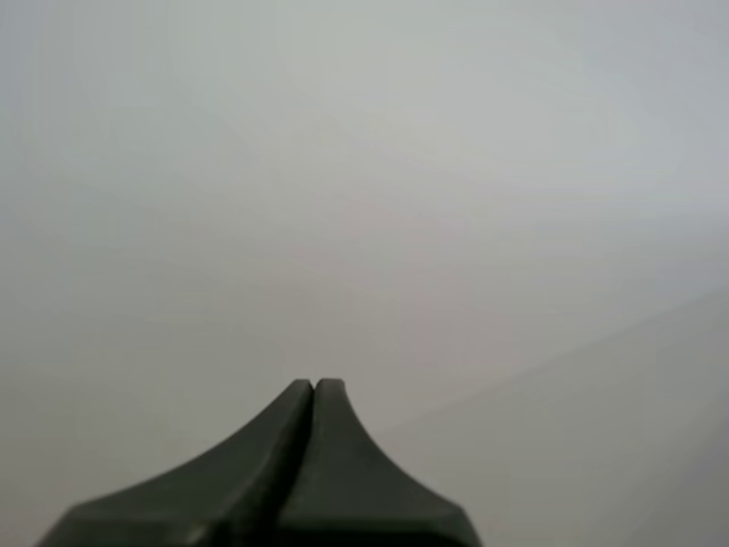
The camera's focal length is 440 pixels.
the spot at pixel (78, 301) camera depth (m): 0.414
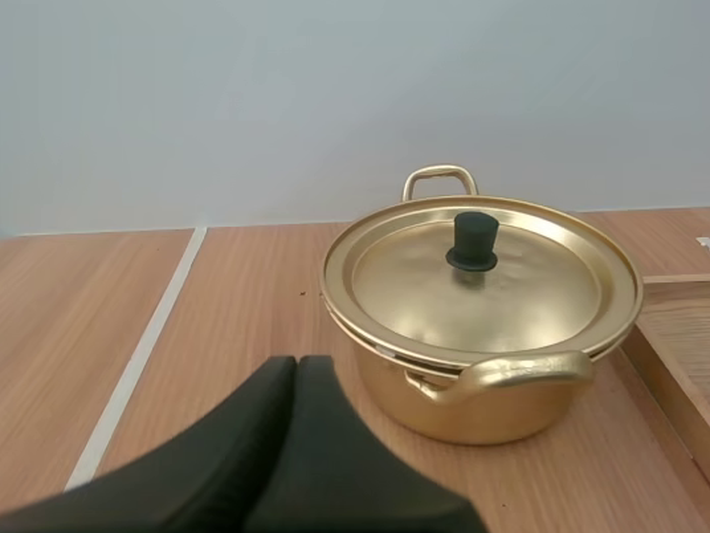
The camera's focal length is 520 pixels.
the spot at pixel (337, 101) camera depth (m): 0.436
